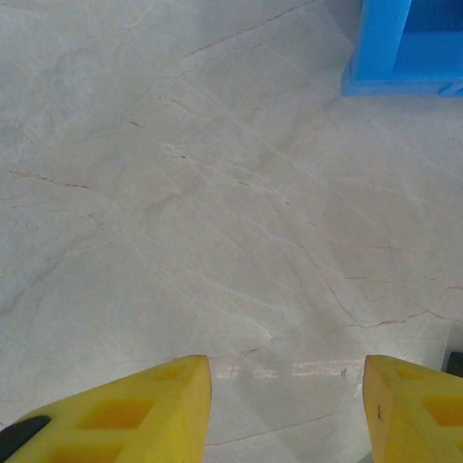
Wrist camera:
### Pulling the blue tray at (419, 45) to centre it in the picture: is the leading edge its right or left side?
left

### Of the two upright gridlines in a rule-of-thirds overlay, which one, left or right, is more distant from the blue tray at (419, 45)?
left

